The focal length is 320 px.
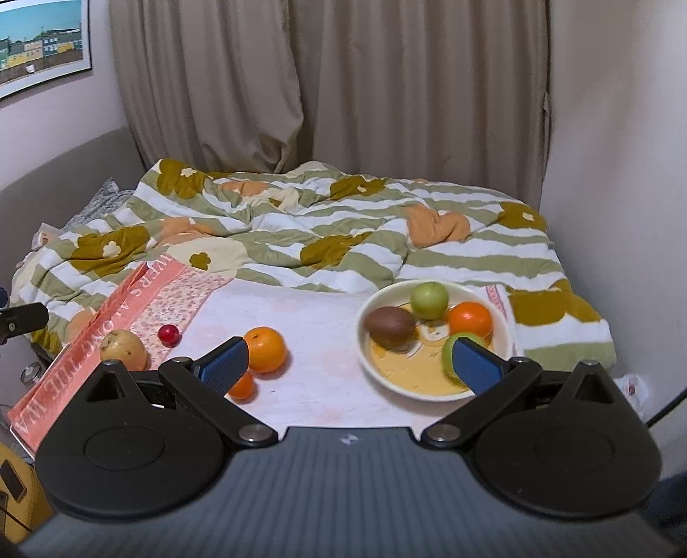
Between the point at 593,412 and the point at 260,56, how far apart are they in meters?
1.499

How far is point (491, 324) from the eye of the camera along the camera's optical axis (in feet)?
1.215

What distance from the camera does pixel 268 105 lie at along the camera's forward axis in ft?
4.161

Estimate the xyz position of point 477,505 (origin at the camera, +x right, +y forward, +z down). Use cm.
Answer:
(2.1, 3.7, 3.8)

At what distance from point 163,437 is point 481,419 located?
0.221 feet

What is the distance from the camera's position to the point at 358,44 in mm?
1167

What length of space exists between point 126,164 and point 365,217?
137.6cm

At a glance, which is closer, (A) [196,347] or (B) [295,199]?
(A) [196,347]

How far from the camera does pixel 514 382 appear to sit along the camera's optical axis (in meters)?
0.074

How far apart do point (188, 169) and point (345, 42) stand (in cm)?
86.9

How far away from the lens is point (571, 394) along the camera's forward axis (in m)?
0.062

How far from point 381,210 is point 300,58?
80.2 cm

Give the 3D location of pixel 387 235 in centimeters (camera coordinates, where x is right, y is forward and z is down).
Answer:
(11.1, 90.5, -8.2)

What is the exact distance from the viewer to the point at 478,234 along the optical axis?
3.130 feet

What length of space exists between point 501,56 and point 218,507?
1536 mm

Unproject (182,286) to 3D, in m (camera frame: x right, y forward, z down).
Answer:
(-0.297, 0.523, 0.041)

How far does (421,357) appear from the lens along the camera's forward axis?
38.0cm

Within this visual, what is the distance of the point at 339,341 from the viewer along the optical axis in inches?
16.34

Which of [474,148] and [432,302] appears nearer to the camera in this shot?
[432,302]

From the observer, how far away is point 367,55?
3.884 feet

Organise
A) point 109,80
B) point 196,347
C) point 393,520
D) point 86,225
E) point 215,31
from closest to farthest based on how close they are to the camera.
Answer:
1. point 393,520
2. point 196,347
3. point 86,225
4. point 215,31
5. point 109,80

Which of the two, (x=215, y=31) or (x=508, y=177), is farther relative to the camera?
(x=508, y=177)

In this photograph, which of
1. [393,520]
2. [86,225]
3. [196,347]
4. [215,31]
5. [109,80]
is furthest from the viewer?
[109,80]
